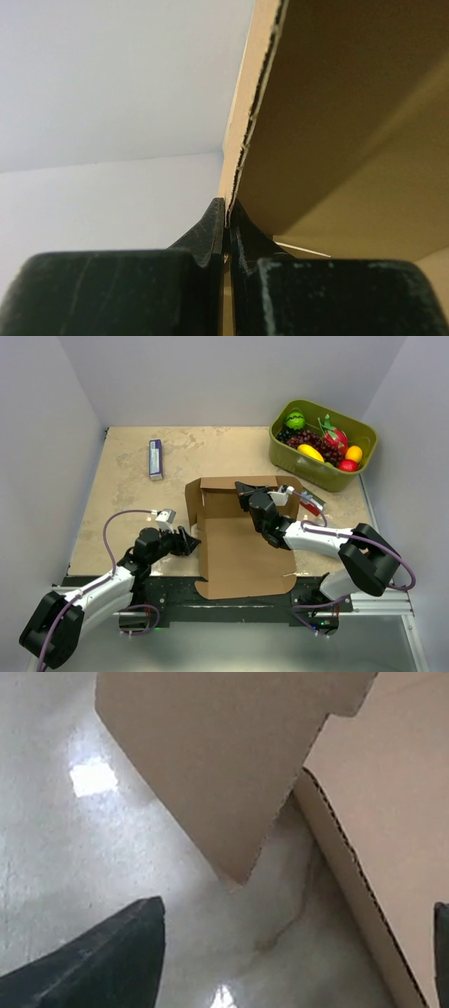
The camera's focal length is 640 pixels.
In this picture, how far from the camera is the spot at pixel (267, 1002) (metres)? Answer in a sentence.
It's about 0.189 m away.
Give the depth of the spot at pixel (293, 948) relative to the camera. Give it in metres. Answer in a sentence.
The camera is 0.195 m from the spot at pixel (293, 948).
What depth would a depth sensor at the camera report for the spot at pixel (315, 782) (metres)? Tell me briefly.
Looks like 0.198 m.
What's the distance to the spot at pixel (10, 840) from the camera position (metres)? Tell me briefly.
0.167 m.
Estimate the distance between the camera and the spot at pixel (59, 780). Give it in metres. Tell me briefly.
Depth: 0.175 m.
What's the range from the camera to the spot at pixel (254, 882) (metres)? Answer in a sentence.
It's roughly 0.193 m from the lens.
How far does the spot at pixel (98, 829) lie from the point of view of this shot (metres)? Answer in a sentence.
I'd estimate 0.177 m.
